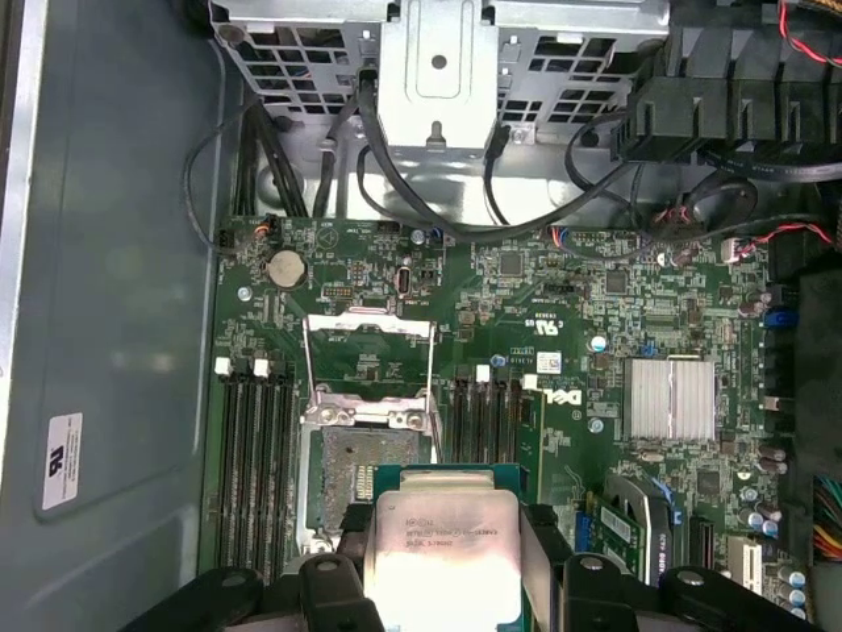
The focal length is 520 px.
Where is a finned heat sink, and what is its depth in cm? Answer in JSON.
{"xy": [671, 399], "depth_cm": 27.2}
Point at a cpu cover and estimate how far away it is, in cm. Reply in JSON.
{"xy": [370, 353], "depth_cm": 28.6}
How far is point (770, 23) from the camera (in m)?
0.213
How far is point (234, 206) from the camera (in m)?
0.304
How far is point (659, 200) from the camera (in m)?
0.301
